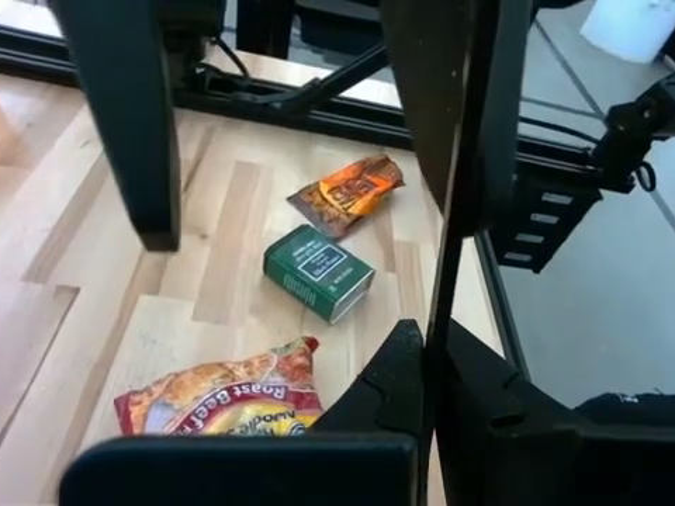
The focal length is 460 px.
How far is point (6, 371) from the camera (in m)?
0.304
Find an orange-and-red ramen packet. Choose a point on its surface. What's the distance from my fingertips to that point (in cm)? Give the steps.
Where the fingertips would meet: at (418, 336), depth ≈ 11.0 cm
Orange-and-red ramen packet: at (249, 398), depth ≈ 28.9 cm
Ahead = object depth - fingertip depth = 28.9 - 11.0 = 17.9 cm
Right of the fingertips ≈ -9.1 cm
Down from the fingertips ≈ 7.1 cm
Distance = √(ahead² + right² + down²) = √(17.9² + (-9.1)² + 7.1²) = 21.3 cm
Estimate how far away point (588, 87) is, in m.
3.325
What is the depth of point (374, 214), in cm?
50.6
